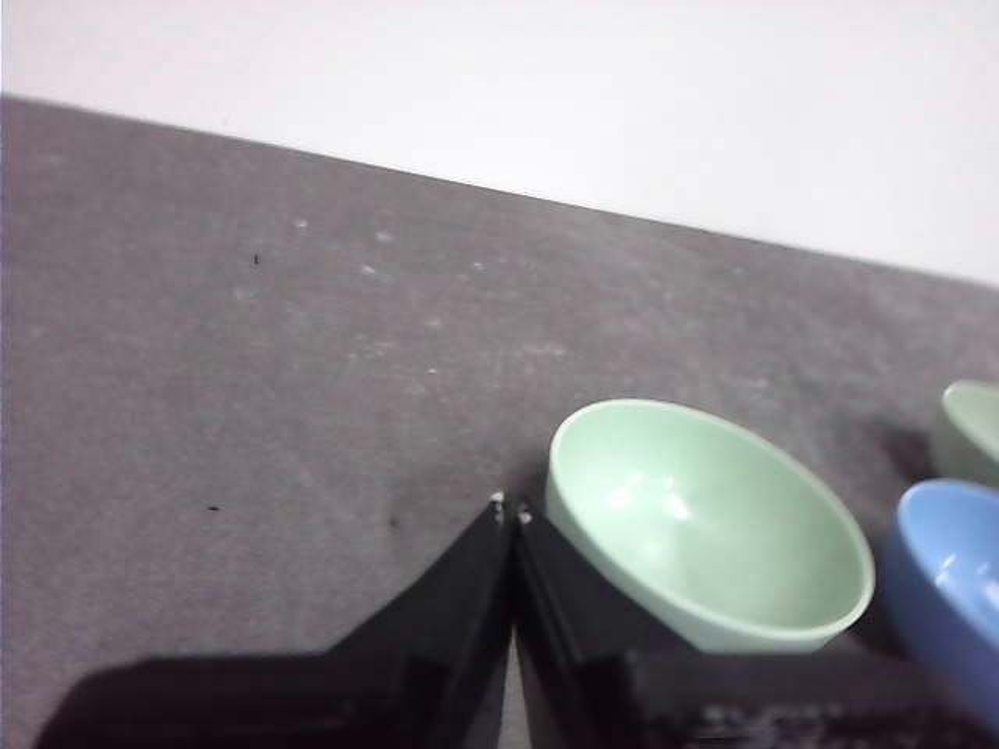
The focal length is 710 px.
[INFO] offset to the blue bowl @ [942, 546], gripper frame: 22.5 centimeters to the right, then 14.3 centimeters down, then 20.3 centimeters forward
